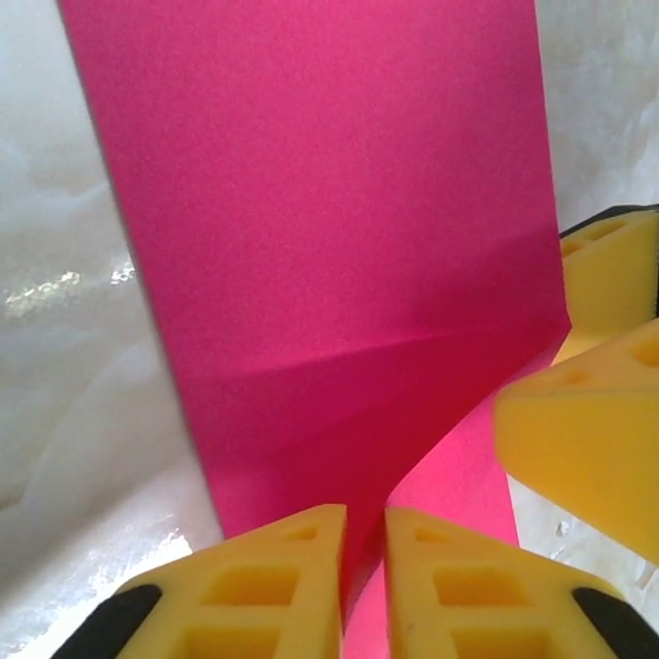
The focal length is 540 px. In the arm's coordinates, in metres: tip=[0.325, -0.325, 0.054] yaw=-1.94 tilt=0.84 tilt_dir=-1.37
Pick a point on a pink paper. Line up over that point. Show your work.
Pink paper: at (331, 165)
Going straight down, the gripper lands at: (257, 482)
Error right in the image ≈ 0.019 m
Error up in the image ≈ 0.073 m
Image right, in the arm's axes = (cos(yaw), sin(yaw)) = (cos(-1.94), sin(-1.94)) = (-0.361, -0.933)
Image up, in the arm's axes = (-sin(yaw), cos(yaw)) = (0.933, -0.361)
Move = error right · image right + error up · image up = 0.019 · (-0.361, -0.933) + 0.073 · (0.933, -0.361) = (0.061, -0.044) m
Target = tip + move = (0.325, -0.325) + (0.061, -0.044) = (0.386, -0.369) m
Distance to move = √(0.061² + (-0.044)²) = 0.075 m
Lined up to begin with (within 0.02 m)? 0.075 ≥ 0.02, so no
